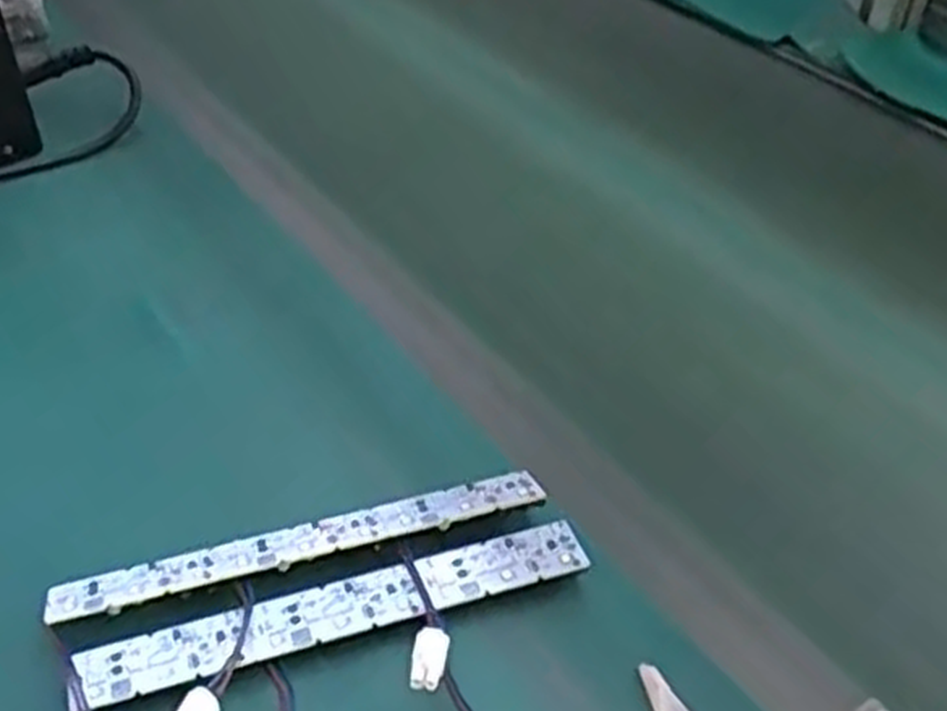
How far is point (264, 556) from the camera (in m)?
0.400
